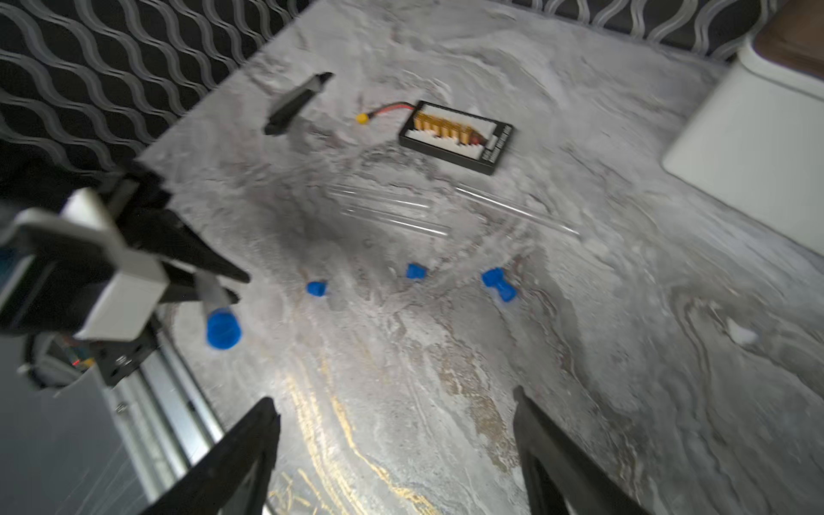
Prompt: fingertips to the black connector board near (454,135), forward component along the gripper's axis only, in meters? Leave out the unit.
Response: 0.350

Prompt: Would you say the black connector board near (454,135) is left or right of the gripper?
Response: right

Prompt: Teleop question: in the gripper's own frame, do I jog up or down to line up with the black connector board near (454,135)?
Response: up

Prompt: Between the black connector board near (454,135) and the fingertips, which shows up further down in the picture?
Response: the fingertips

